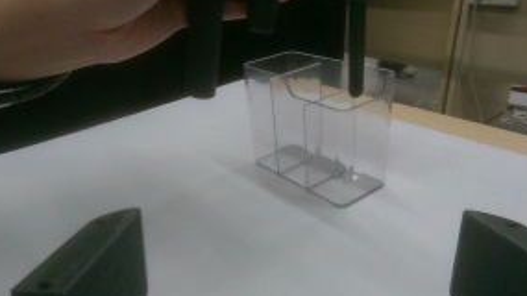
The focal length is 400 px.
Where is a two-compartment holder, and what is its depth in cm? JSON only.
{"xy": [320, 128], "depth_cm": 31.8}
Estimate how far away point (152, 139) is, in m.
0.502
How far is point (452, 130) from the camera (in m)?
0.500
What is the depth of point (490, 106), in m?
1.883
